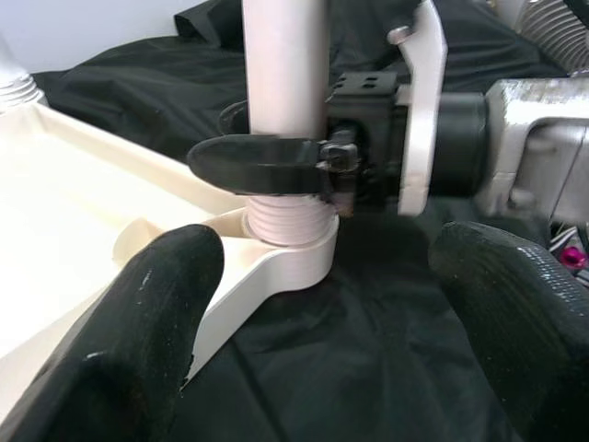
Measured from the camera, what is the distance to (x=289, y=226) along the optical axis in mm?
207

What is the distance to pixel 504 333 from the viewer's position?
0.234 feet

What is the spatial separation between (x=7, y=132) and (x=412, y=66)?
0.361 m

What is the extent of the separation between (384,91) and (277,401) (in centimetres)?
16.0

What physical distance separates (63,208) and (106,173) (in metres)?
0.043

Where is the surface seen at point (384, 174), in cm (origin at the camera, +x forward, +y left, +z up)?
(16.7, -3.8, 2.0)

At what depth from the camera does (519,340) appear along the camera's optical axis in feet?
0.220

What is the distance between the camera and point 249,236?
8.88 inches

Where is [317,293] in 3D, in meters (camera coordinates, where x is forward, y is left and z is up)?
(0.249, -0.013, -0.049)

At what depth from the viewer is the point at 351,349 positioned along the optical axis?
0.217 meters

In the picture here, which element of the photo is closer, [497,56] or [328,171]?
[328,171]

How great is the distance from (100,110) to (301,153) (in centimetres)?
36.0

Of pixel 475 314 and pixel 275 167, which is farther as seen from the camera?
pixel 275 167

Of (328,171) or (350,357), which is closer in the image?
(328,171)

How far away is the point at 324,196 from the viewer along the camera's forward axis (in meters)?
0.172

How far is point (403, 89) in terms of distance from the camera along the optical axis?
167 mm

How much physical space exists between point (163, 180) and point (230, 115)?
0.338ft

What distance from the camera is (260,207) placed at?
8.03 inches

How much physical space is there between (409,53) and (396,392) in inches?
6.49

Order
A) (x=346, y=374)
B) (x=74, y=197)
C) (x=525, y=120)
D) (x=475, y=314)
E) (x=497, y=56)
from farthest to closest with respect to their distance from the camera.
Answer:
(x=497, y=56), (x=74, y=197), (x=346, y=374), (x=525, y=120), (x=475, y=314)

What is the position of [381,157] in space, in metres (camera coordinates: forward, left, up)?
(0.165, -0.037, 0.027)

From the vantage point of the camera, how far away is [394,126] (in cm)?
16.0

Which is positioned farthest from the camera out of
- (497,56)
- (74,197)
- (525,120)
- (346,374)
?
(497,56)
